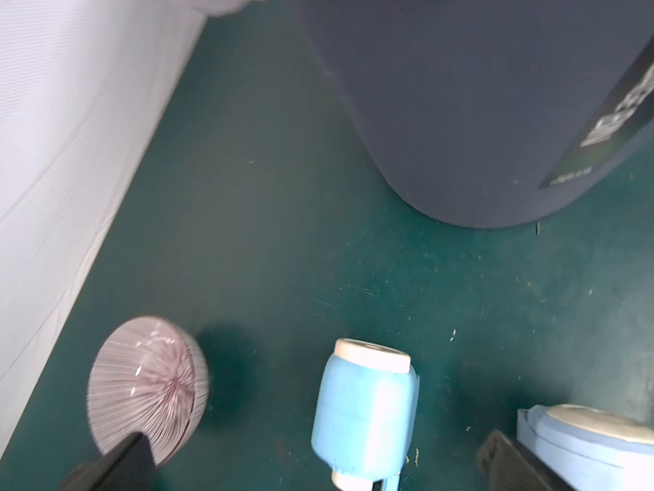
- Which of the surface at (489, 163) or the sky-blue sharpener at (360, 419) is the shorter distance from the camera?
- The surface at (489, 163)
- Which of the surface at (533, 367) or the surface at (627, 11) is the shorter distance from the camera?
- The surface at (627, 11)
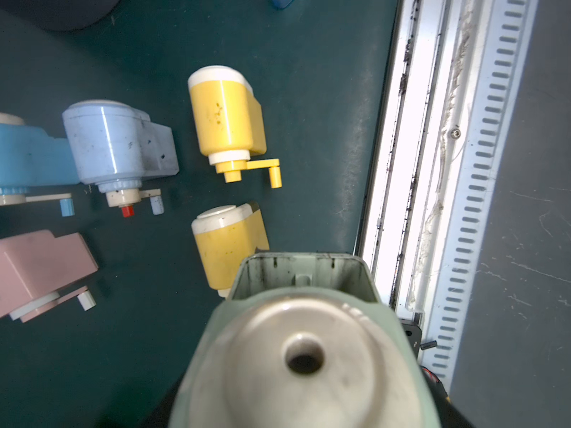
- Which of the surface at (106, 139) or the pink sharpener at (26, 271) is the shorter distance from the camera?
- The surface at (106, 139)
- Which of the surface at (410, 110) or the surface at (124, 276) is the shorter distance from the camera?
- The surface at (410, 110)
